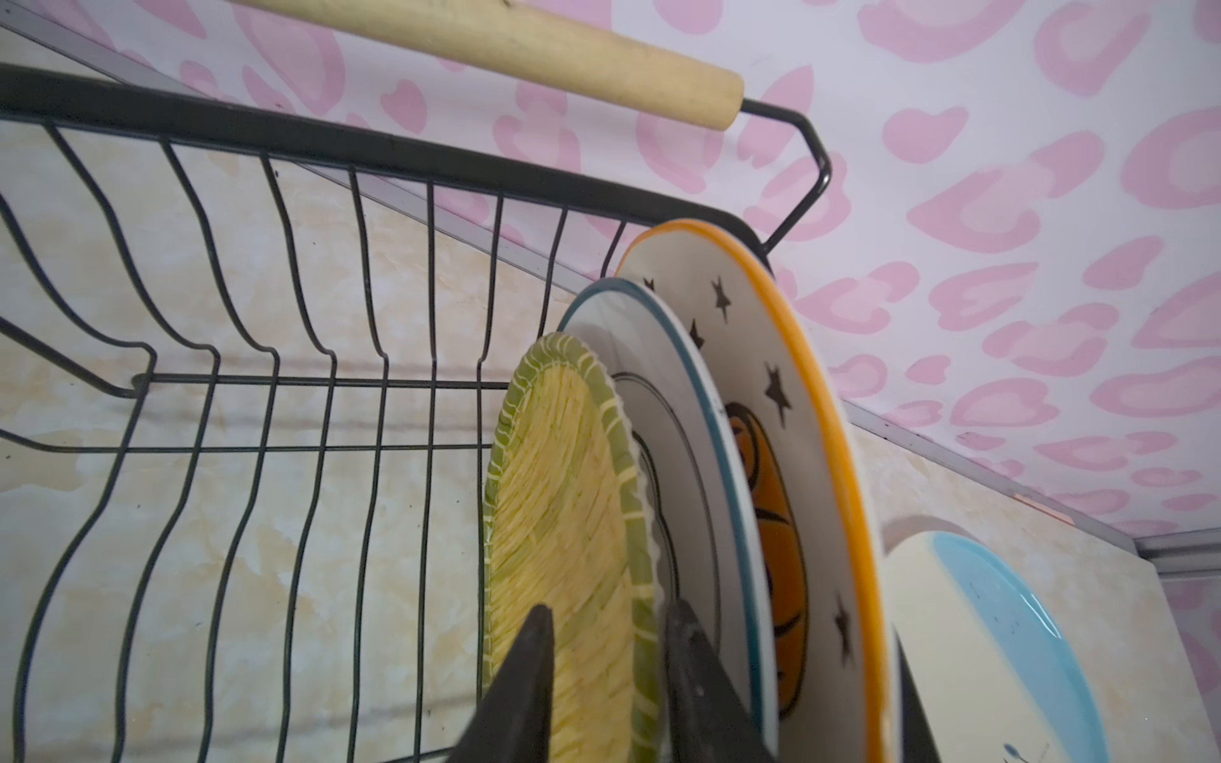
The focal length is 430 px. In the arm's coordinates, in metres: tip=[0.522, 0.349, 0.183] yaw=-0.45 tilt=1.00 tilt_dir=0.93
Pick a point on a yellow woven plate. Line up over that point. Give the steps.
Yellow woven plate: pixel (561, 494)
Going straight down, the gripper lands at: (564, 631)
Error right in the picture ≈ 0.000 m
Error up in the picture ≈ 0.041 m
Picture right, in the arm's axes = (cos(yaw), sin(yaw)) = (cos(-0.45), sin(-0.45)) = (0.900, -0.435)
Picture up, in the arm's axes = (-sin(yaw), cos(yaw)) = (0.435, 0.900)
Move = error right × picture right + error up × picture up = 0.000 × (0.900, -0.435) + 0.041 × (0.435, 0.900) = (0.018, 0.037) m
New position = tip + move = (0.522, 0.349) + (0.018, 0.037) = (0.540, 0.386) m
Distance to move = √(0.018² + 0.037²) = 0.041 m
Lined up already (within 0.02 m)? 0.041 ≥ 0.02, so no
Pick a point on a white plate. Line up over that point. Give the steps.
White plate: pixel (666, 409)
Going straight down, the gripper lands at: (564, 631)
Error right in the picture ≈ 0.020 m
Error up in the picture ≈ 0.053 m
Picture right, in the arm's axes = (cos(yaw), sin(yaw)) = (cos(-0.45), sin(-0.45)) = (0.900, -0.435)
Picture up, in the arm's axes = (-sin(yaw), cos(yaw)) = (0.435, 0.900)
Move = error right × picture right + error up × picture up = 0.020 × (0.900, -0.435) + 0.053 × (0.435, 0.900) = (0.041, 0.039) m
New position = tip + move = (0.522, 0.349) + (0.041, 0.039) = (0.563, 0.388) m
Distance to move = √(0.041² + 0.039²) = 0.057 m
Lined up already (within 0.02 m)? 0.057 ≥ 0.02, so no
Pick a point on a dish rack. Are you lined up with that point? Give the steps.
Dish rack: pixel (331, 148)
Going straight down, the gripper lands at: (564, 631)
Error right in the picture ≈ -0.092 m
Error up in the picture ≈ 0.135 m
Picture right, in the arm's axes = (cos(yaw), sin(yaw)) = (cos(-0.45), sin(-0.45)) = (0.900, -0.435)
Picture up, in the arm's axes = (-sin(yaw), cos(yaw)) = (0.435, 0.900)
Move = error right × picture right + error up × picture up = -0.092 × (0.900, -0.435) + 0.135 × (0.435, 0.900) = (-0.024, 0.162) m
New position = tip + move = (0.522, 0.349) + (-0.024, 0.162) = (0.498, 0.511) m
Distance to move = √((-0.024)² + 0.162²) = 0.164 m
Lined up (within 0.02 m)? 0.164 ≥ 0.02, so no
